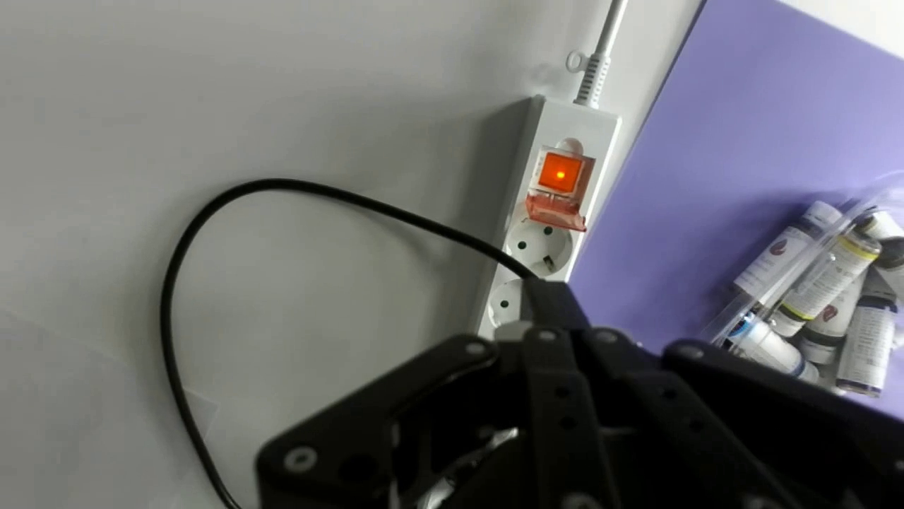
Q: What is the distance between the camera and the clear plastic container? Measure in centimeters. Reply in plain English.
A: Looking through the camera, the clear plastic container is about 33 cm away.
